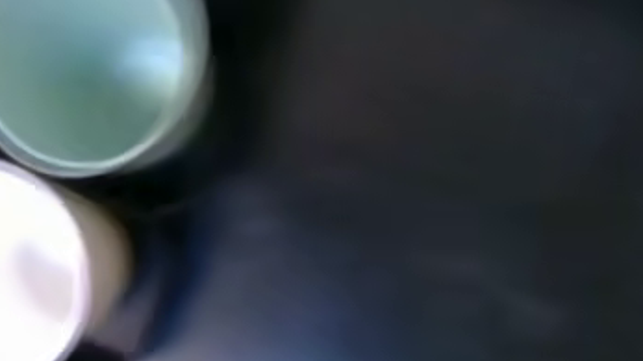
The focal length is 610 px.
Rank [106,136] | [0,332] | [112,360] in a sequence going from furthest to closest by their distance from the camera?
[112,360] > [106,136] > [0,332]

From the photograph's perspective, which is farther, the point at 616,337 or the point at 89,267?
the point at 616,337

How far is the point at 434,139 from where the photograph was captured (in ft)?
0.947

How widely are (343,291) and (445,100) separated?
98 mm

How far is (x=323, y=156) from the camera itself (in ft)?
0.943

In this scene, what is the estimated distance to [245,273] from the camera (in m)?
0.282

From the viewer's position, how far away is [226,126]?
288 millimetres

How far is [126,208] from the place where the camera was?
283 mm

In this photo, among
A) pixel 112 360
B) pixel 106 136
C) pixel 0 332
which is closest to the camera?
pixel 0 332

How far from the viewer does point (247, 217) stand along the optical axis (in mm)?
285

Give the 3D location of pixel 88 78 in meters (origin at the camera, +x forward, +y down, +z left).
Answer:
(0.223, -0.038, 0.088)

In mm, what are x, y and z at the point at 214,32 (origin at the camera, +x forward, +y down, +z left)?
(267, -64, 47)

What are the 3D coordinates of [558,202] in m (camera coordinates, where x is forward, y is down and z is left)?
(0.287, 0.011, -0.104)

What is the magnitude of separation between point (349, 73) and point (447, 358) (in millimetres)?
138

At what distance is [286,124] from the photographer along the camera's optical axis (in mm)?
289

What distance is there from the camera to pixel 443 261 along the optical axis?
28.3 cm

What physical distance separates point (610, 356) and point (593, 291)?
0.029m

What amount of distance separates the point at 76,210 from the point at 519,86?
0.657 feet

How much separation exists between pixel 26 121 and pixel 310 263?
13.9 cm

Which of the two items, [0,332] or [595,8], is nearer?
[0,332]

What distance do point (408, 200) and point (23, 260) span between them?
16.8 centimetres

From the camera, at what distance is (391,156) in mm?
288

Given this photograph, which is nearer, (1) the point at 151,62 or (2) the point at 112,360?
(1) the point at 151,62
